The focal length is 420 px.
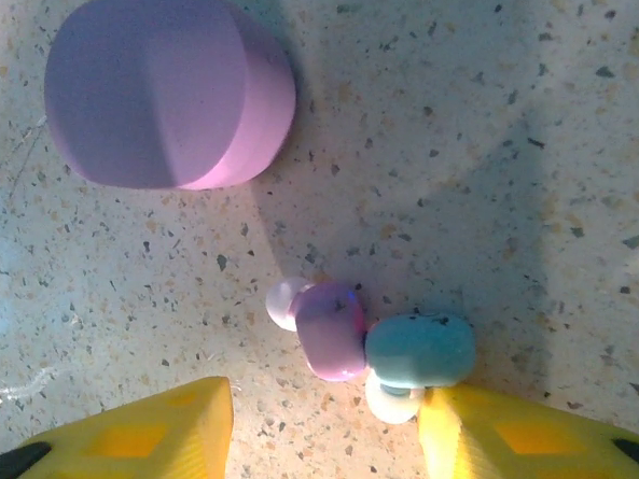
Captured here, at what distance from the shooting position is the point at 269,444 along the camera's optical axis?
11.4 cm

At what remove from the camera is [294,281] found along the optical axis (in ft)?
0.34

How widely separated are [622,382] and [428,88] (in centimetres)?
6.6

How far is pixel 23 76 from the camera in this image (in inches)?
5.56

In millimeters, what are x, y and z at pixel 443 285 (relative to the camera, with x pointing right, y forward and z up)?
(26, 88, -10)

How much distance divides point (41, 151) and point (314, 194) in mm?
104

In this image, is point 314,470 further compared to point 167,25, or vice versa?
point 314,470

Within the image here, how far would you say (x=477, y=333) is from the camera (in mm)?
86

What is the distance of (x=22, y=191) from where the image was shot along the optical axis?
149 millimetres

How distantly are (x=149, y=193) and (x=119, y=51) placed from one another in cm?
4.5

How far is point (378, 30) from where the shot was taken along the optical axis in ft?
0.29

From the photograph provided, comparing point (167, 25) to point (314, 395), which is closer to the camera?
point (167, 25)

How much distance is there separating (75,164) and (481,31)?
3.59 inches

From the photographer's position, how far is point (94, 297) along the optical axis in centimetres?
13.9

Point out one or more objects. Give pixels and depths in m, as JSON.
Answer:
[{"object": "desk", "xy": [514, 141], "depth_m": 0.079}, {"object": "lilac bud", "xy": [331, 329], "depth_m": 0.087}, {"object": "loose blue bud", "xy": [419, 348], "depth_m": 0.080}, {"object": "lilac case", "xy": [164, 82], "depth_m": 0.081}]

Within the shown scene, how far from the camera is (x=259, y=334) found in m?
0.11

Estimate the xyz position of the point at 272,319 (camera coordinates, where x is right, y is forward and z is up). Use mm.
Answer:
(-12, 108, -20)
